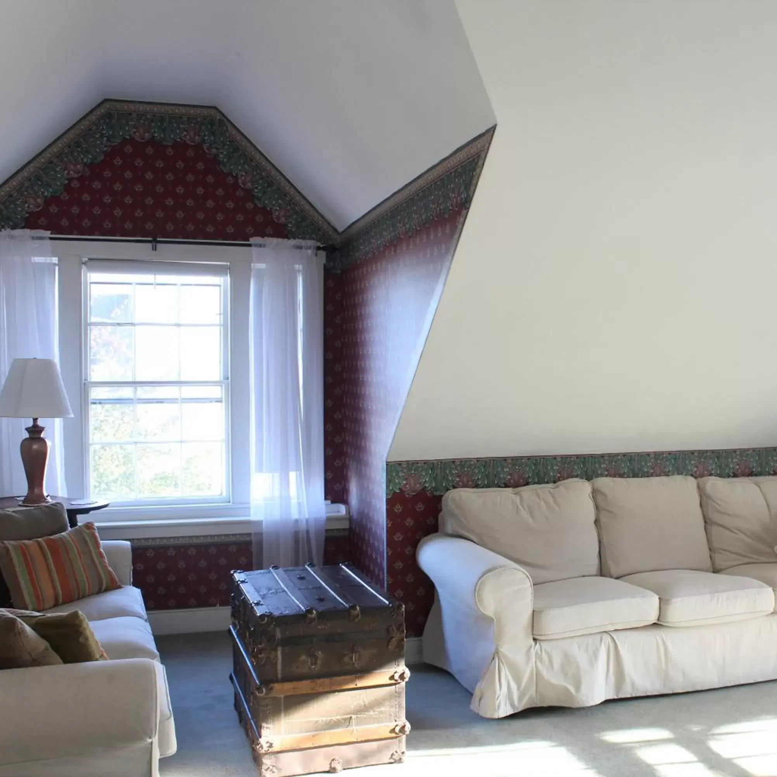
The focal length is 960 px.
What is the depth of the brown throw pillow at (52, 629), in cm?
283.6
